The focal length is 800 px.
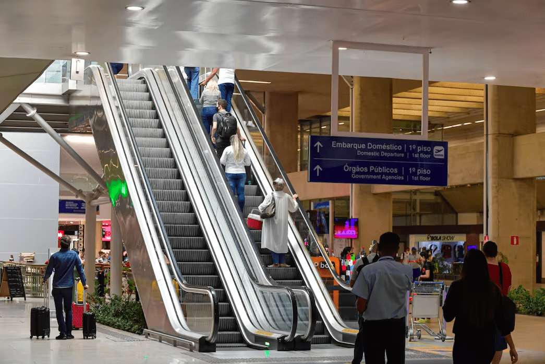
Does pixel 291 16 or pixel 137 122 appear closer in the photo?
pixel 291 16

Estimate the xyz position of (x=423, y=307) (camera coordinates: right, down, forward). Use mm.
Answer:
(2330, 1936, 12383)

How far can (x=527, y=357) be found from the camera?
10.6 metres

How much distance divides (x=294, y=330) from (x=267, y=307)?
0.76m

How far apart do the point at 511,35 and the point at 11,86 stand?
17.7 feet

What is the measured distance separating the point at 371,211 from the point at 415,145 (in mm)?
17513

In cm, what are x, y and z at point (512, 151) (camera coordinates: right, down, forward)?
(613, -77, 2053)

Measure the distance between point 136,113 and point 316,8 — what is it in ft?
32.1

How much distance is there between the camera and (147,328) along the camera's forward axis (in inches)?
498

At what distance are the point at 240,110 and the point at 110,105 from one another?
8.21 feet

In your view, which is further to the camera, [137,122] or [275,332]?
[137,122]

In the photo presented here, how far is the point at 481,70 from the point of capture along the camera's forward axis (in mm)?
9305

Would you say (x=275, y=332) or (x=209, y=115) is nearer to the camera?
(x=275, y=332)

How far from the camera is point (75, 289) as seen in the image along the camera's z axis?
1478 centimetres

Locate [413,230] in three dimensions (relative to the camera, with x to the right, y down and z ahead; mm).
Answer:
(7149, 2436, 40812)

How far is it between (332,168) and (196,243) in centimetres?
543

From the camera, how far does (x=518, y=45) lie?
7977mm

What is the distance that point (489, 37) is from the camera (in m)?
7.73

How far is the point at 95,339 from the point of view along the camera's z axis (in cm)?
1199

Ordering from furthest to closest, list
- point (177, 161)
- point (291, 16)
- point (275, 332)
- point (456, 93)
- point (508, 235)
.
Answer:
point (456, 93)
point (508, 235)
point (177, 161)
point (275, 332)
point (291, 16)

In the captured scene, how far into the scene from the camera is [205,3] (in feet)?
21.8

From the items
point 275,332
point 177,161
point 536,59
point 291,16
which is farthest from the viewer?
point 177,161

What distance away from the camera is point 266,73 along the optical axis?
27.2 metres
